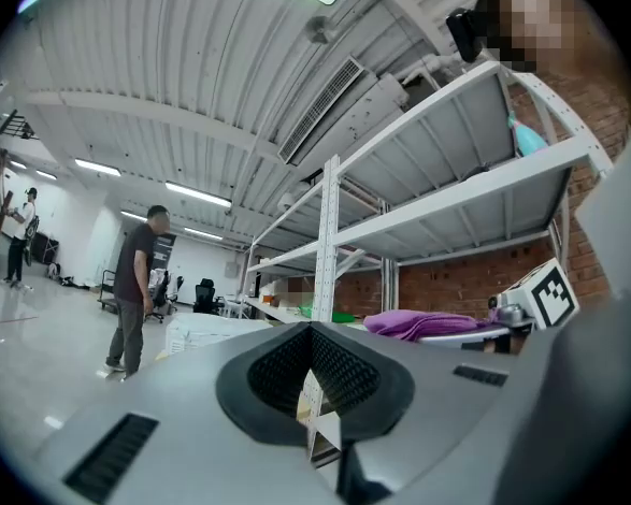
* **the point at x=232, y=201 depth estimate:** 2.81 m
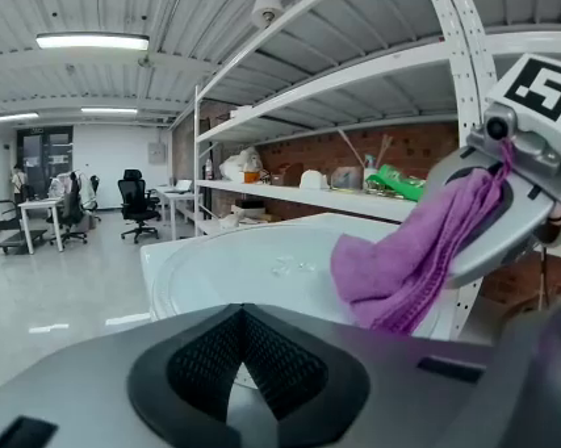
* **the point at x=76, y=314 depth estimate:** 1.07 m
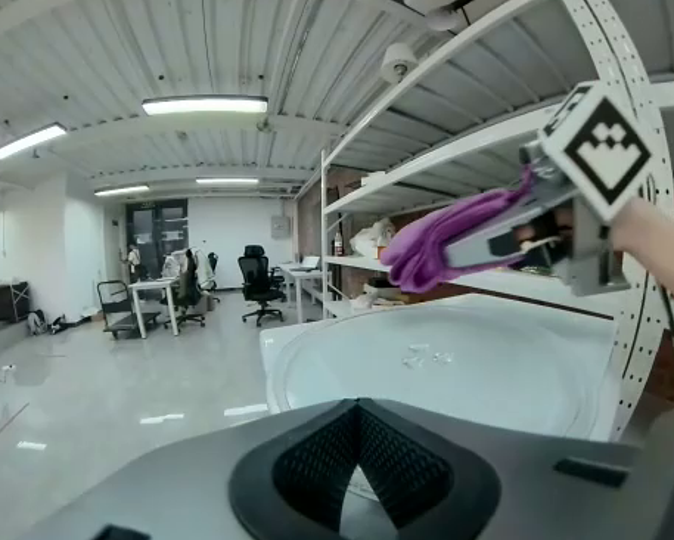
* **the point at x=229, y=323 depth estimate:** 3.28 m
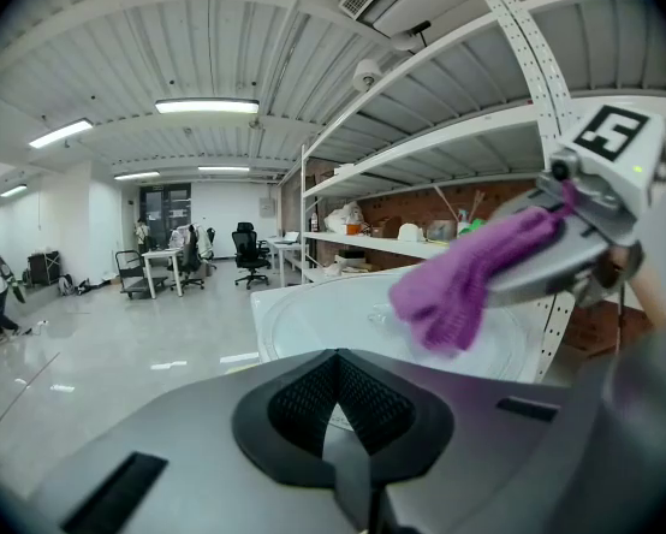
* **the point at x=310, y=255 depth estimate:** 2.80 m
